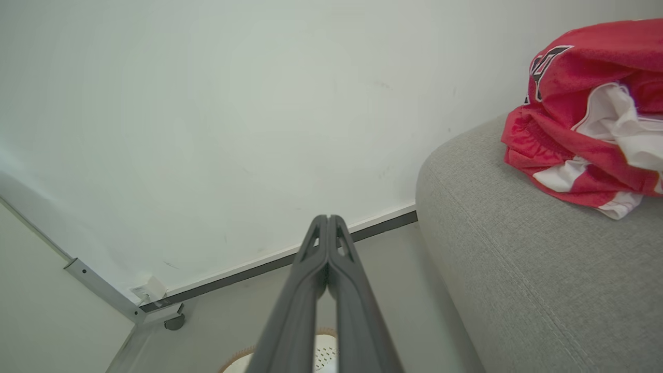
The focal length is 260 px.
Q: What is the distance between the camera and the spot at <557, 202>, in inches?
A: 9.1 in
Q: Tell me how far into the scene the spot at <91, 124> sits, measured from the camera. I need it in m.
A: 0.649 m
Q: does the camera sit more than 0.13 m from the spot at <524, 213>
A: yes
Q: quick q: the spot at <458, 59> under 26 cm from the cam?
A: no
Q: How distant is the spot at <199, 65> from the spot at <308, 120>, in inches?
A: 11.0 in
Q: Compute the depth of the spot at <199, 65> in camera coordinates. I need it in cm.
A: 57.8 cm
